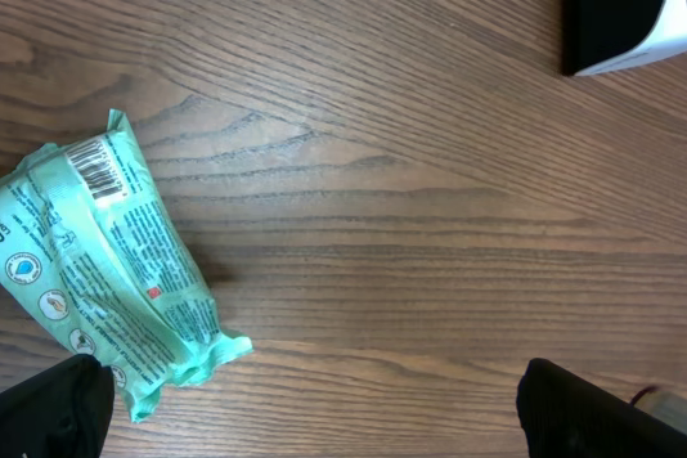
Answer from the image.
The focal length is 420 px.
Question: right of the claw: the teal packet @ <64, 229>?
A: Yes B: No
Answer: B

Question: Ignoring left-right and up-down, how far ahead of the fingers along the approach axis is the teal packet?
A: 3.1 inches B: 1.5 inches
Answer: A

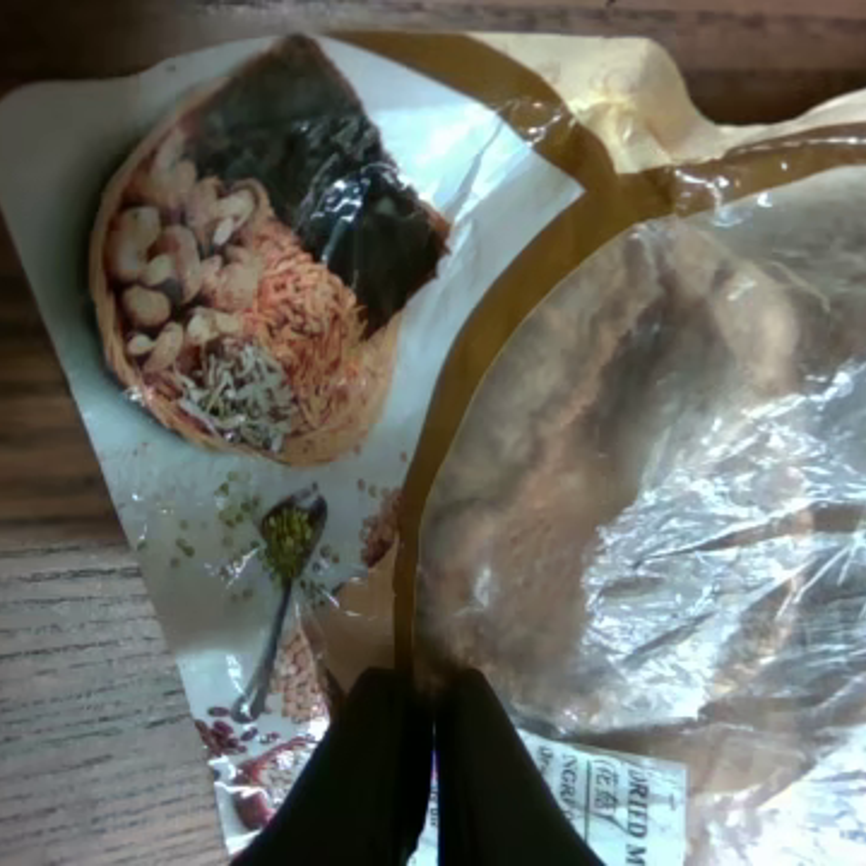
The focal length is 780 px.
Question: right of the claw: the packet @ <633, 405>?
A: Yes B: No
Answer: A

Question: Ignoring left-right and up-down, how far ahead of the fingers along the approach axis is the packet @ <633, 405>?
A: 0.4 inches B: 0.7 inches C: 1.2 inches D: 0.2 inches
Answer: C

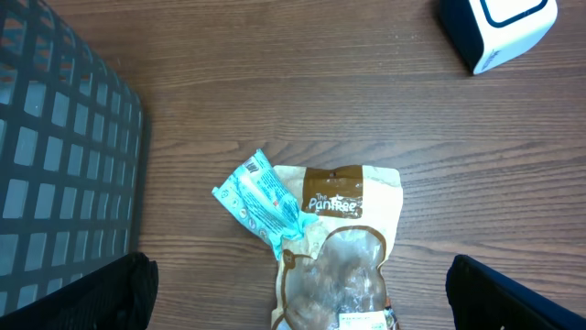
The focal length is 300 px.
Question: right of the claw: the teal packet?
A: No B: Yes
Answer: A

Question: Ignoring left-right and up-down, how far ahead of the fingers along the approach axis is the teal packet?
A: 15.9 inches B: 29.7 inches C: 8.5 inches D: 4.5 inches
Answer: C

